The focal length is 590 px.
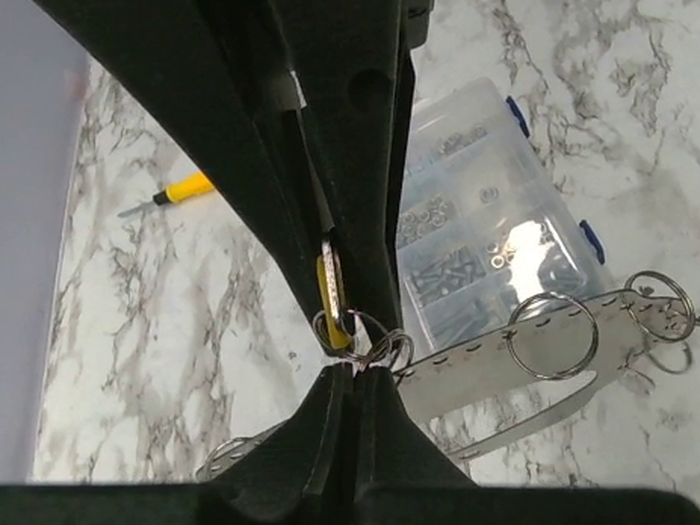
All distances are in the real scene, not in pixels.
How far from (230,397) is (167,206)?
223mm

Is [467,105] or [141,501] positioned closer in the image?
[141,501]

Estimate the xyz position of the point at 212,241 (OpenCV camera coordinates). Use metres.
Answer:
(-0.131, -0.019, 0.578)

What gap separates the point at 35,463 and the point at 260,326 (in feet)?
0.893

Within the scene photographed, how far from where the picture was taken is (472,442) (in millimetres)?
406

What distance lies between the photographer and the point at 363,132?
114 millimetres

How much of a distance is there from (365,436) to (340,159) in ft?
0.176

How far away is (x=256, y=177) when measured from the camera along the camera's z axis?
0.119 meters

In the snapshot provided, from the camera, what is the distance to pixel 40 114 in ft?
2.284

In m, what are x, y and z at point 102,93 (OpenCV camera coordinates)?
(-0.295, -0.201, 0.739)

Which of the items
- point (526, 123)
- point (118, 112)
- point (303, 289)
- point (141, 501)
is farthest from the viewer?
point (118, 112)

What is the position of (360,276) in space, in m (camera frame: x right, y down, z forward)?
(0.003, 0.003, 0.139)

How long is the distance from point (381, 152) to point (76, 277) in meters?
0.603

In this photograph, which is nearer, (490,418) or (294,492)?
(294,492)

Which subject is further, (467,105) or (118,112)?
(118,112)

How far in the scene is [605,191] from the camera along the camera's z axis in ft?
1.415

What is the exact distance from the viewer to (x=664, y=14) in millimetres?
463

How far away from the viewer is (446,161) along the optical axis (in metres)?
0.488

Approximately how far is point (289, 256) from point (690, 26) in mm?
457

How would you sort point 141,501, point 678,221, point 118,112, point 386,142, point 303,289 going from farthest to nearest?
point 118,112, point 678,221, point 303,289, point 386,142, point 141,501

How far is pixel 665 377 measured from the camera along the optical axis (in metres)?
0.368

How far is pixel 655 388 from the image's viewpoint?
0.369 meters

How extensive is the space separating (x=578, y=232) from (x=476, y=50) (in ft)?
0.722
